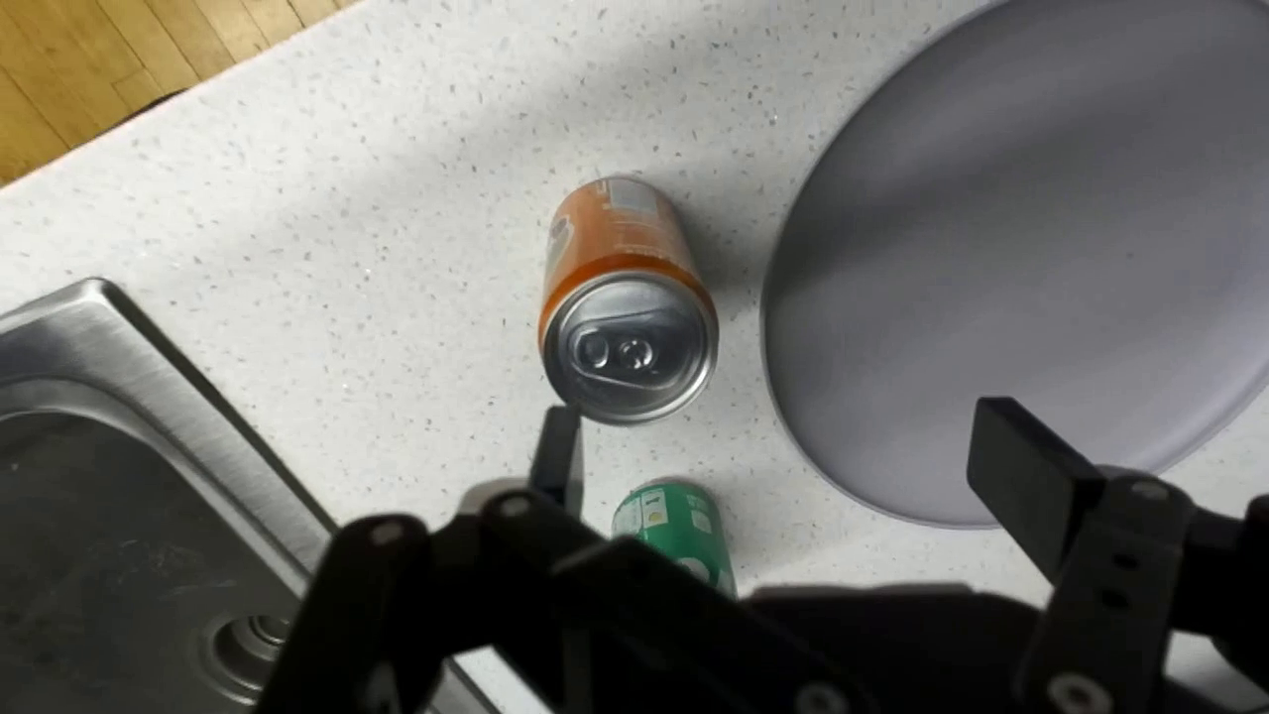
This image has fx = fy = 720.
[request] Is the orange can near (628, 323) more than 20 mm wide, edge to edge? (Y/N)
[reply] Y
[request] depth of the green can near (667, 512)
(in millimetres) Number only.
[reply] 346
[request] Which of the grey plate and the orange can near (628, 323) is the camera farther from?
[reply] grey plate
